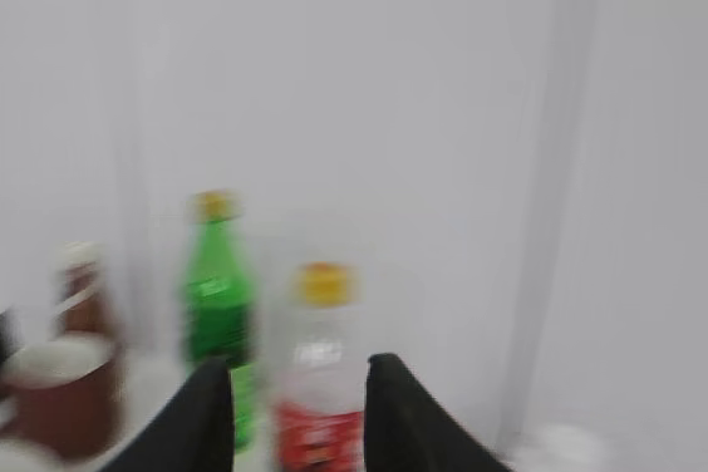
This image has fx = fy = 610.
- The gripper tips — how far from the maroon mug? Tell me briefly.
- Estimated at 15.7 inches.
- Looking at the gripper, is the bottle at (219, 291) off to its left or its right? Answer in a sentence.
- It's left for the bottle at (219, 291).
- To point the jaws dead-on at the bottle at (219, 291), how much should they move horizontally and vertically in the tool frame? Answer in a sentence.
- Move the gripper 2.2 inches to the left and 4.9 inches down.
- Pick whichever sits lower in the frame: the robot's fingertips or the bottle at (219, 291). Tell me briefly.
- In the frame, the robot's fingertips appear lower than the bottle at (219, 291).
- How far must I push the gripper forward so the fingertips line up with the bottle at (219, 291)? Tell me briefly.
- Looks like 12.2 inches.
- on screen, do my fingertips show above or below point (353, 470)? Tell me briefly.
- In the shot, the fingertips are above point (353, 470).
